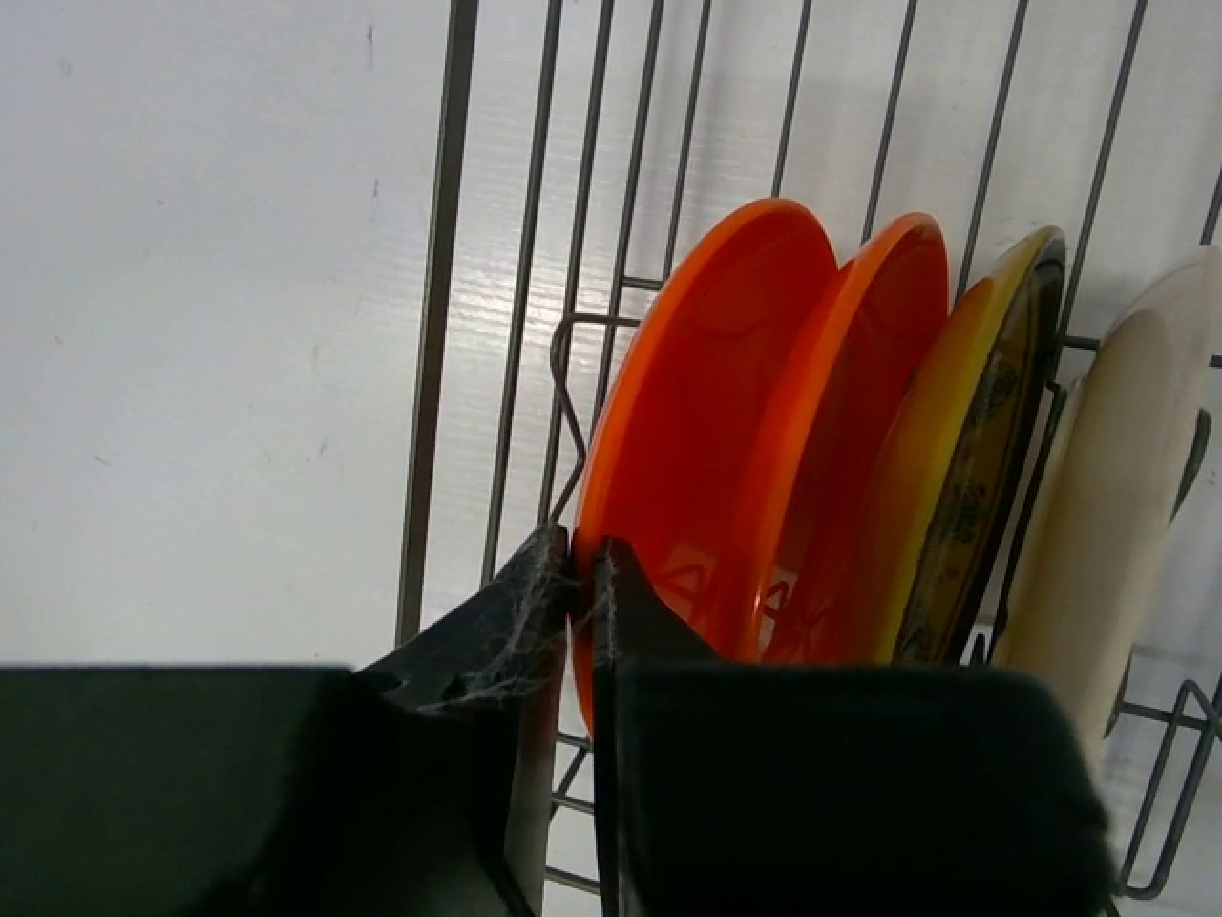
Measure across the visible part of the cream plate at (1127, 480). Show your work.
True size ≈ 2.2 cm
Edge pixels: (1049, 481), (1172, 517)
Size in pixels = √((1172 − 1049)² + (517 − 481)²) = 128 px
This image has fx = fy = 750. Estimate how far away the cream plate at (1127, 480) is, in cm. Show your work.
Distance = focal length × true size ÷ size in pixels = 750 × 2.2 ÷ 128 = 12.9 cm
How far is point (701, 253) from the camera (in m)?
0.153
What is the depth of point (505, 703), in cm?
7.4
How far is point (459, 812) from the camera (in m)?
0.057
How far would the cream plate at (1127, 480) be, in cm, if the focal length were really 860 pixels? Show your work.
Distance = focal length × true size ÷ size in pixels = 860 × 2.2 ÷ 128 = 14.8 cm
